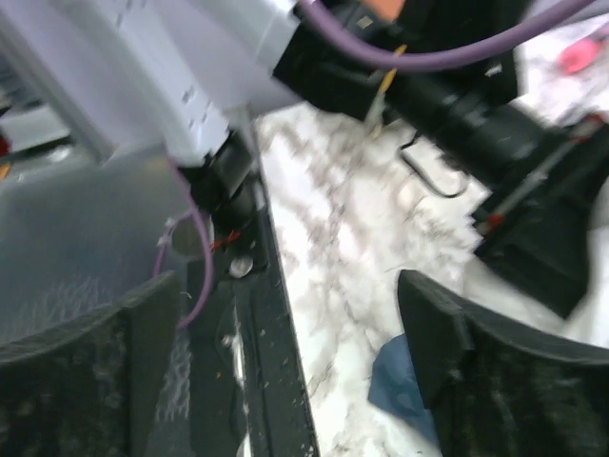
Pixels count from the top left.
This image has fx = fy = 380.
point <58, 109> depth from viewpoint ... 629 millimeters
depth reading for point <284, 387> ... 396 millimeters
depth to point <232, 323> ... 452 millimeters
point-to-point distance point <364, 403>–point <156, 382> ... 298 millimeters
